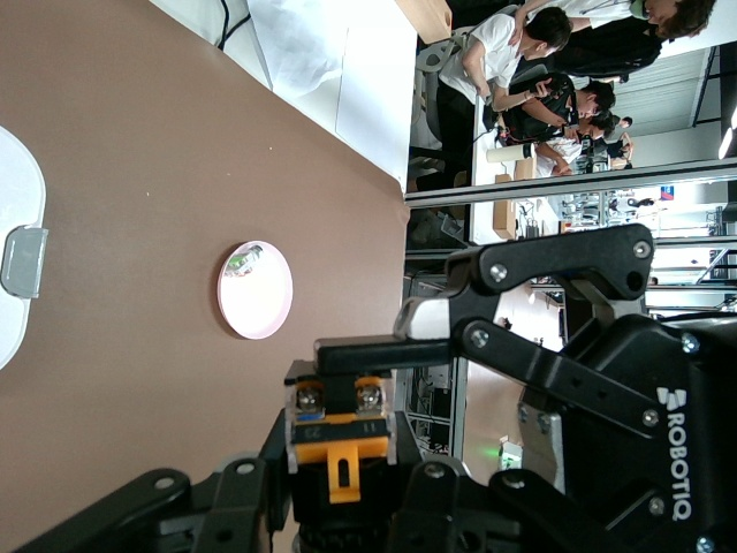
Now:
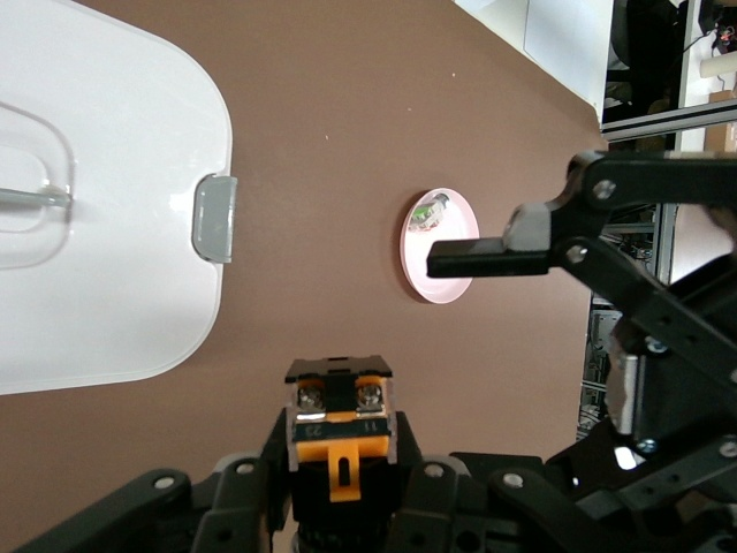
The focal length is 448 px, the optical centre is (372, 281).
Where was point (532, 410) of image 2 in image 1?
hidden
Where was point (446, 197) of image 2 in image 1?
[260, 248]
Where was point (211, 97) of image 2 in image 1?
[26, 164]
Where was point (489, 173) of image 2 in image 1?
[304, 229]
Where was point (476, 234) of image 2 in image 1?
[289, 280]
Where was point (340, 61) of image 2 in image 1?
[163, 131]
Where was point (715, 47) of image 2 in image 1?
[497, 141]
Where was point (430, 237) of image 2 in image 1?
[244, 282]
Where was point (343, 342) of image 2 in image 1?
[159, 374]
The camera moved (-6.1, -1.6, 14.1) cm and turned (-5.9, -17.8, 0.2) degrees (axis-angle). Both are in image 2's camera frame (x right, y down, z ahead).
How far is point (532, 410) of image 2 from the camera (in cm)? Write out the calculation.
Same point in image 1: hidden, so can't triangulate
Depth ≈ 95.7 cm
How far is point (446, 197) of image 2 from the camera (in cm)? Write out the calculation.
Same point in image 1: (260, 248)
Lens distortion: small
Without the rotation = (260, 248) rotated by (5.9, 17.8, -0.2) degrees = (401, 202)
Shift in x = 401 - 446 = -45 px
Pixels from centre = 401 - 372 = 29 px
Depth = (focal length × move right - pixels from centre × move ahead) / shift = (448 × (-6.1) - 29 × 14.1) / (-45) = (-2732.8 - 408.9) / (-45) = -3141.7 / (-45) = 69.8 cm
